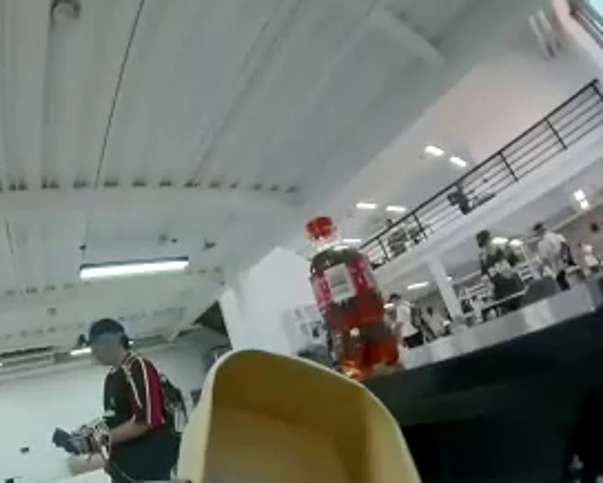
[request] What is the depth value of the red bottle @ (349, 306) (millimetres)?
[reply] 317 millimetres
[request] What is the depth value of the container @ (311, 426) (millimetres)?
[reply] 169 millimetres
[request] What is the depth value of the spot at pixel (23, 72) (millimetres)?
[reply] 1289 millimetres
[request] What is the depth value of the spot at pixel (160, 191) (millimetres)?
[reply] 2639 millimetres
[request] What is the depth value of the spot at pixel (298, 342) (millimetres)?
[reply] 5007 millimetres
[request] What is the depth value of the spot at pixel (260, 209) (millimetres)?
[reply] 3350 millimetres
